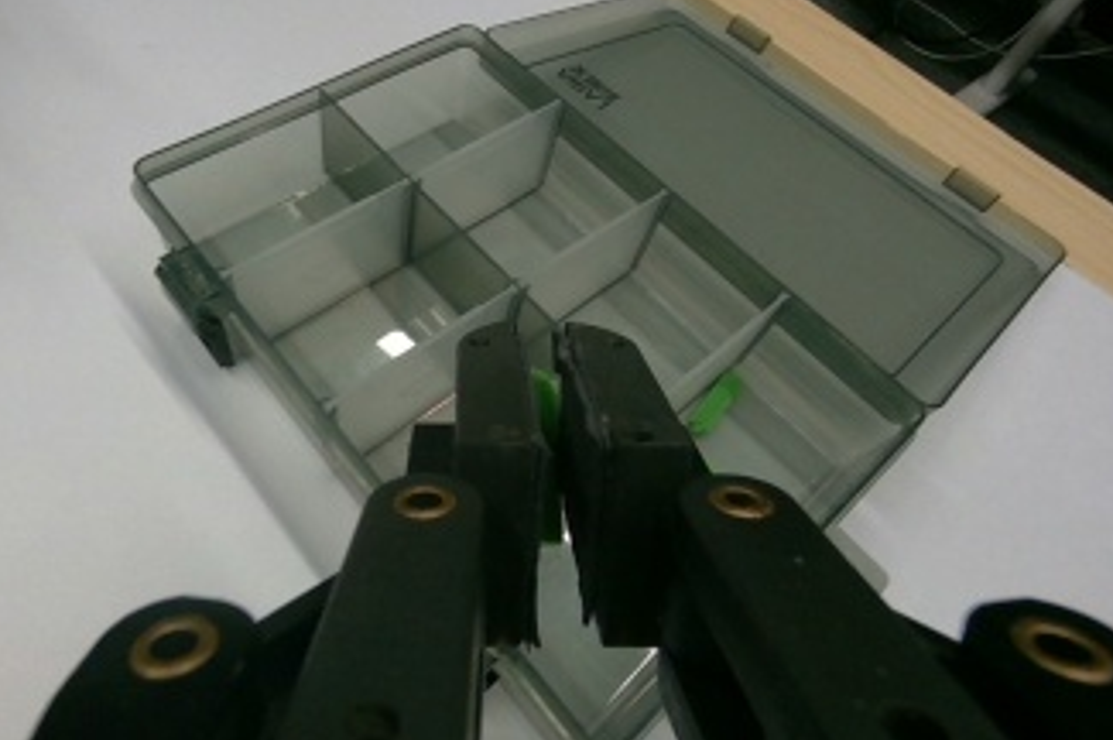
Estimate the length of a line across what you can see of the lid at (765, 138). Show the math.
Real size ≈ 20.2 cm
Edge pixels: (602, 5), (999, 331)
Size in pixels = √((999 − 602)² + (331 − 5)²) = 514 px
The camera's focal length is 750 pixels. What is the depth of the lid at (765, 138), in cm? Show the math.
Distance = focal length × real size / size in pixels = 750 × 20.2 / 514 = 29.5 cm
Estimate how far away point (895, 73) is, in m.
0.395
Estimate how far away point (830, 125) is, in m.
0.316
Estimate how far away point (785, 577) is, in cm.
6.0
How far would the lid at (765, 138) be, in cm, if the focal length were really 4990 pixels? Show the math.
Distance = focal length × real size / size in pixels = 4990 × 20.2 / 514 = 196.1 cm
